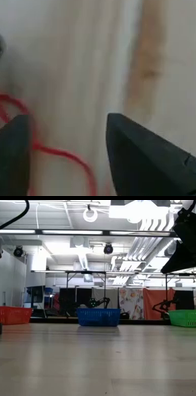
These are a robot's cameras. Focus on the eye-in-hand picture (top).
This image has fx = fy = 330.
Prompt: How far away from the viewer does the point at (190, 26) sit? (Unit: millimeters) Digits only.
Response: 172

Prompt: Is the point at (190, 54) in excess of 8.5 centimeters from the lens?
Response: yep

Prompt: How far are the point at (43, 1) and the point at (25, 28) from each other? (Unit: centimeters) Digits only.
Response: 1.5

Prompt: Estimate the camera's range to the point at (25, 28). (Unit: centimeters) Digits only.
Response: 14.1

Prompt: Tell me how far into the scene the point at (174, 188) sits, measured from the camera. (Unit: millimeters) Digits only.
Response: 68

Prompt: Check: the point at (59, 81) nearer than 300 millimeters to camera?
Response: yep

